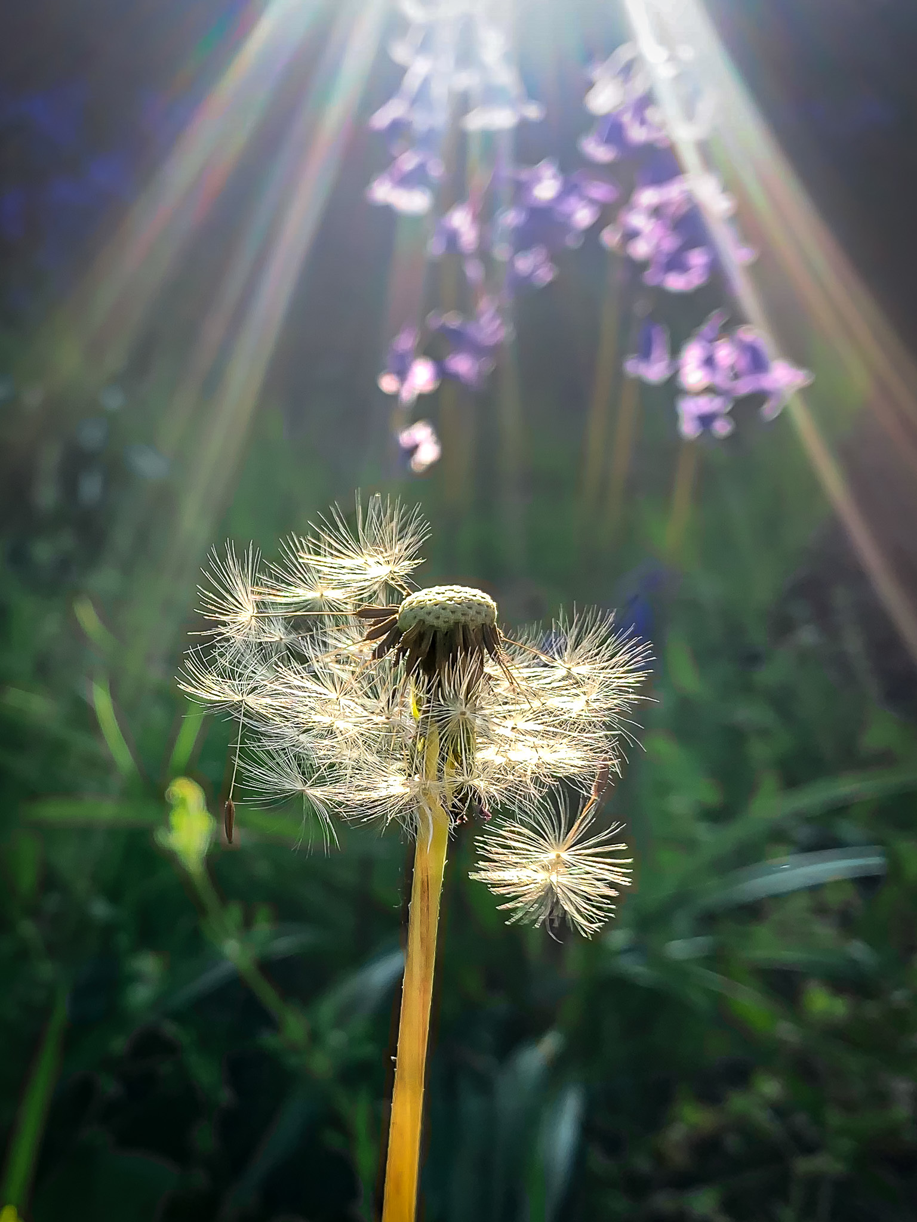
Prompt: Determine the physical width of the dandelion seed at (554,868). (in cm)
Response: Something like 1.3 cm.

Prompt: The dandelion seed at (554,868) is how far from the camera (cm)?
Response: 11.7 cm, roughly.

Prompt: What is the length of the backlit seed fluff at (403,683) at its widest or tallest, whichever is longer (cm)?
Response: I'd guess 3.7 cm.

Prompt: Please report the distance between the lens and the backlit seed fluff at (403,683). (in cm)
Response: The camera is 11.3 cm from the backlit seed fluff at (403,683).

